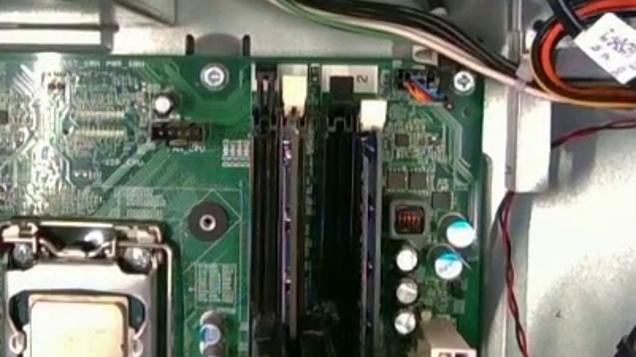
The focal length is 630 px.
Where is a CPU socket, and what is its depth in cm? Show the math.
Location: (86, 286)
Opposite edges: (5, 329), (171, 320)
Apparent span = √((171 - 5)² + (329 - 320)²) = 166 px
Real span ≈ 4.9 cm
Distance = focal length · real span / apparent span = 630 · 4.9 / 166 = 18.6 cm
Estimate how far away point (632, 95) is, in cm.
15.6
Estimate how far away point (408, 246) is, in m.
0.176
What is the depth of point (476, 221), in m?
0.182
